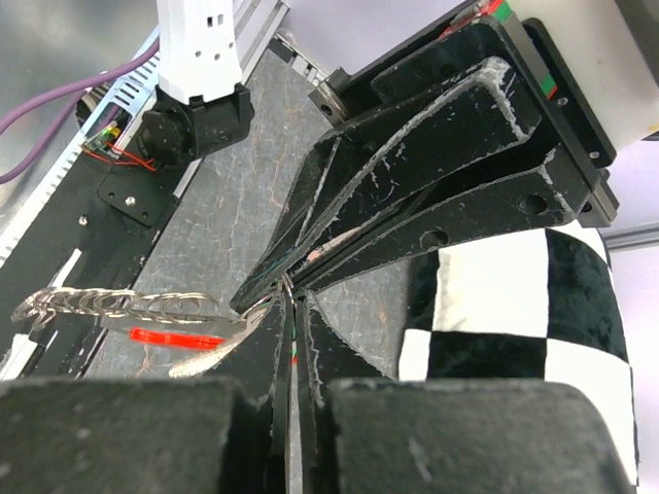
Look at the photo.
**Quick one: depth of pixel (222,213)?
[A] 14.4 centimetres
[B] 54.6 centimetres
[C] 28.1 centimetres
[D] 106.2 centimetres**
B

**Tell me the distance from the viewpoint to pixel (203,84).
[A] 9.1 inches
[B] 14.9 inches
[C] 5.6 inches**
B

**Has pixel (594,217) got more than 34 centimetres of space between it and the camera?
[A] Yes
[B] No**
B

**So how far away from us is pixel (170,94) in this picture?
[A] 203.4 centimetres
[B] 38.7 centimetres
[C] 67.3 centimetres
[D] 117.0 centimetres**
B

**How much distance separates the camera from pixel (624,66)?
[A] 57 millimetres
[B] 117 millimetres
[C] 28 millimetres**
B

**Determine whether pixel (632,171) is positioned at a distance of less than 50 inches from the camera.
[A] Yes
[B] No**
A

